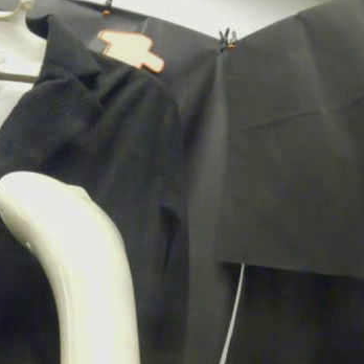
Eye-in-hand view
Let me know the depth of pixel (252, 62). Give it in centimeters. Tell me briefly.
The estimated depth of pixel (252, 62) from the camera is 93.1cm.
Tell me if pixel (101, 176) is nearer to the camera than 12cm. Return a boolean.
false
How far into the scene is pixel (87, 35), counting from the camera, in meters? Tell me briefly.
Pixel (87, 35) sits 0.840m from the camera.
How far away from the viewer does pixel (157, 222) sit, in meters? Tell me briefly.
The estimated depth of pixel (157, 222) from the camera is 0.299m.
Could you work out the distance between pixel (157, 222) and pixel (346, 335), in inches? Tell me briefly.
The vector from pixel (157, 222) to pixel (346, 335) has a length of 21.4in.
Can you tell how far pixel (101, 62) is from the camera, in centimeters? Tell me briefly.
Pixel (101, 62) has a depth from the camera of 31.7cm.
